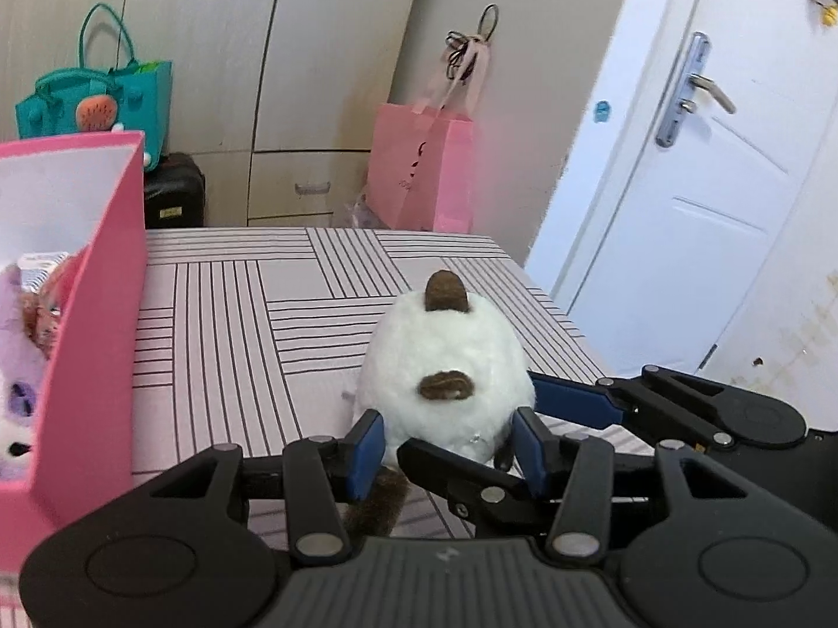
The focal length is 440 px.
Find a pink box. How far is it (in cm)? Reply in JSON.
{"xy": [97, 330], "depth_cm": 14.4}
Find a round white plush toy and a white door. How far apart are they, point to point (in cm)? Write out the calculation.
Round white plush toy: pixel (445, 374), depth: about 15.3 cm
White door: pixel (703, 160), depth: about 71.3 cm
Offset in the image plane: about 60.7 cm
Depth offset = 71.3 - 15.3 = 56.0 cm
Total distance = sqrt(offset in the image plane^2 + depth offset^2) = sqrt(60.7^2 + 56.0^2) = 82.6 cm
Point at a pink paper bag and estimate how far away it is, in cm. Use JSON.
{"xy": [422, 172], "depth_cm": 80.9}
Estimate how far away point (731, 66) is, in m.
0.586
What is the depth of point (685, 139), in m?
0.660
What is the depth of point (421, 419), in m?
0.151
